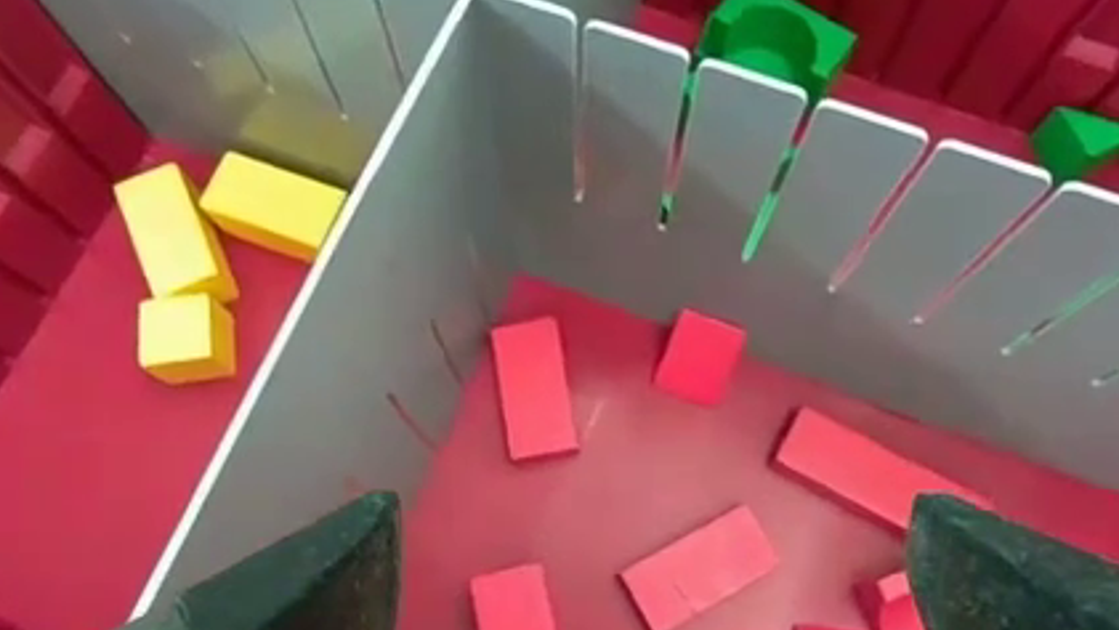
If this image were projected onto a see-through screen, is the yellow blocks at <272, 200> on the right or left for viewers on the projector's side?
Left.
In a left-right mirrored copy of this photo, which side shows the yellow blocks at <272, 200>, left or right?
Right.
